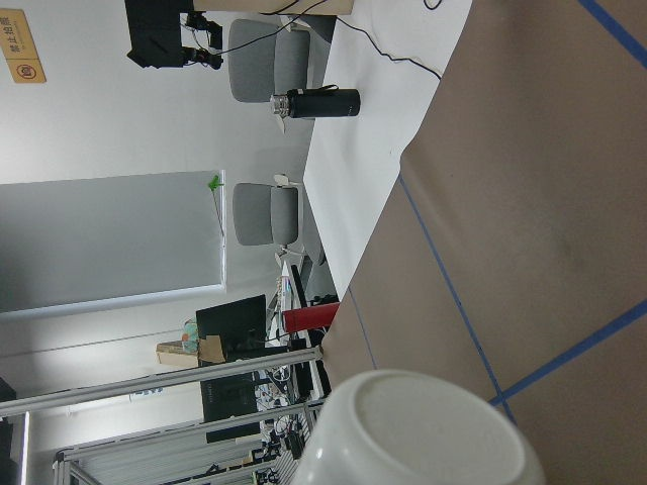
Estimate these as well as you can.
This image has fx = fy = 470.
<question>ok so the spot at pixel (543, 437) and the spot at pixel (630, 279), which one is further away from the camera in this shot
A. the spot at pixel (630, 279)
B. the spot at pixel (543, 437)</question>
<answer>B</answer>
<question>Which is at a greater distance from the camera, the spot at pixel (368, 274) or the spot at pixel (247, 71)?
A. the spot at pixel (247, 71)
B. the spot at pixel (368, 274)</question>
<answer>A</answer>
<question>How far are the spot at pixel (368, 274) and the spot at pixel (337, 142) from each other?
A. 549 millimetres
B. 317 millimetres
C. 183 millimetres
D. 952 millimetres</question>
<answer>A</answer>
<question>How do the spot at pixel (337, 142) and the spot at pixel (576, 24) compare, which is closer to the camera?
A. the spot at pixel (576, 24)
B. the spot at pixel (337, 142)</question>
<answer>A</answer>
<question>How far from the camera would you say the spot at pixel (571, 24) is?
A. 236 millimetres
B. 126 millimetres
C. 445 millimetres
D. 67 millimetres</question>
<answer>C</answer>
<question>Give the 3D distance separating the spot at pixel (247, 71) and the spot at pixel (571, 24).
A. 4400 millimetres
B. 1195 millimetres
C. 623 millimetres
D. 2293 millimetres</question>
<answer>D</answer>
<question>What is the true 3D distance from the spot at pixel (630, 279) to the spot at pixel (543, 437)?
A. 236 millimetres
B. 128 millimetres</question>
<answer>A</answer>
